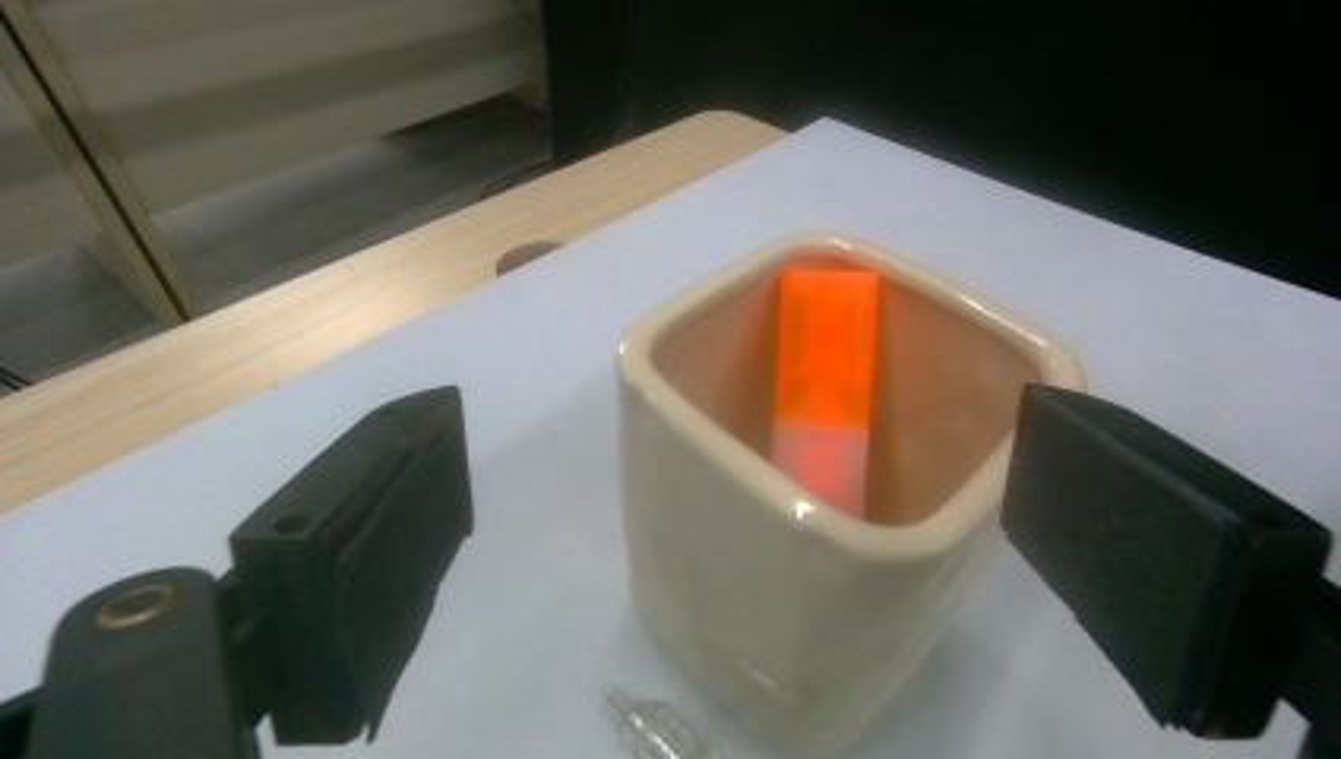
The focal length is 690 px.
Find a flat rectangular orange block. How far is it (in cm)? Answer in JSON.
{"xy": [823, 381], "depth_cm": 17.7}
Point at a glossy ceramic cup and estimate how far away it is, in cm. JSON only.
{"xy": [823, 523], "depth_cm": 11.6}
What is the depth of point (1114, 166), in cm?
58.3
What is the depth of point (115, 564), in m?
0.225
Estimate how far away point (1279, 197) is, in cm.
50.7
